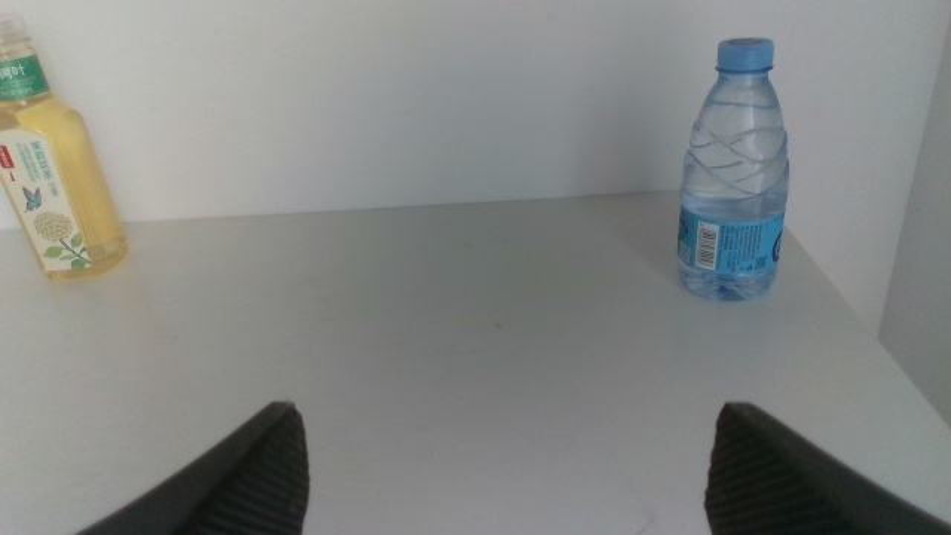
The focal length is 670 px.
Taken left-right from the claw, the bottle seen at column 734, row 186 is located 15 cm to the right.
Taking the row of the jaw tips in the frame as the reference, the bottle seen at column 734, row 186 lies above it.
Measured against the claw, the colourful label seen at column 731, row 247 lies right.
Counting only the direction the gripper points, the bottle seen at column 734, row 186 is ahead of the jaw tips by 30 cm.
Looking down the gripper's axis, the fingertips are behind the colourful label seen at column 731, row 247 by 30 cm.
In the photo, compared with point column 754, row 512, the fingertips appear higher.
